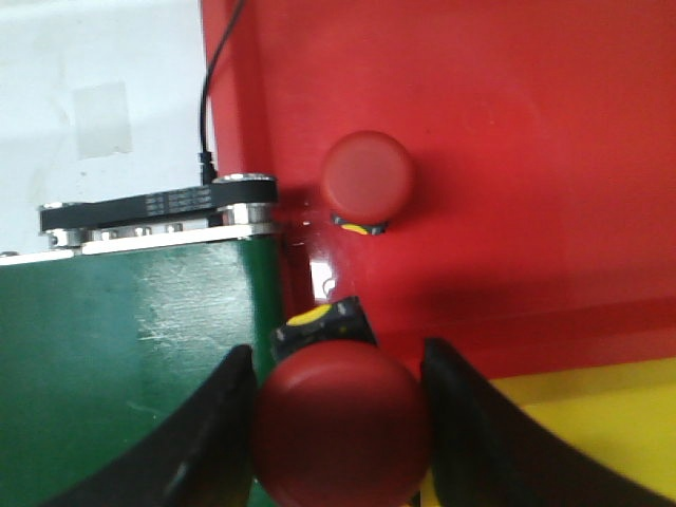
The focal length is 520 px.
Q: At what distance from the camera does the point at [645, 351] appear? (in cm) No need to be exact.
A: 24cm
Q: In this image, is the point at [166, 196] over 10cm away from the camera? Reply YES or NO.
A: YES
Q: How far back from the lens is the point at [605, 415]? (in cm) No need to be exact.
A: 27cm
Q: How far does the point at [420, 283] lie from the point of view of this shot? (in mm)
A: 278mm
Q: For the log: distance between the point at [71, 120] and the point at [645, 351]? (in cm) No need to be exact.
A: 32cm
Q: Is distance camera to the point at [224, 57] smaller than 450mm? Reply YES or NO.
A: YES
